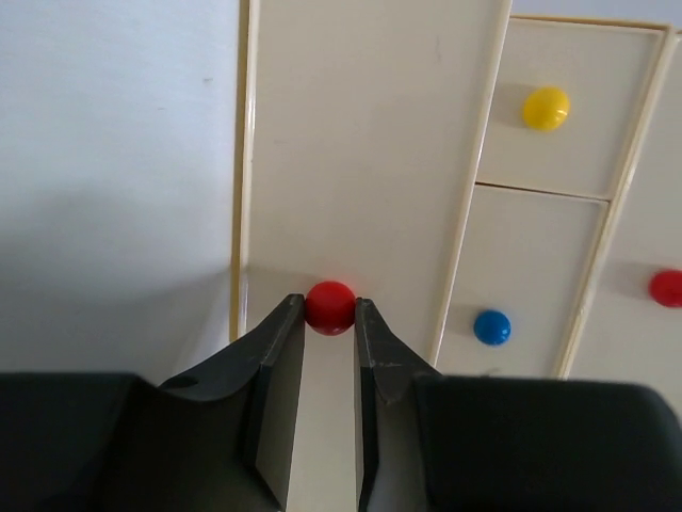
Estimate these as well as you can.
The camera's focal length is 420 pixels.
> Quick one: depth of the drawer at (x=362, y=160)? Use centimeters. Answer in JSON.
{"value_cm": 13.3}
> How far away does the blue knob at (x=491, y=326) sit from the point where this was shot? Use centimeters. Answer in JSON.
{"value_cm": 22.4}
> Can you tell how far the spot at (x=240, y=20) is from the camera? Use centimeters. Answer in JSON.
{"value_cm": 11.9}
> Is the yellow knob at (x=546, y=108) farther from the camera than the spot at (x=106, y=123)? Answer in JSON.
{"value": true}
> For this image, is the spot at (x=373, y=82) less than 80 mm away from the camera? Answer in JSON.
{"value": false}
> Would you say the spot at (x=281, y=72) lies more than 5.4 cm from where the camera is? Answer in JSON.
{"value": true}
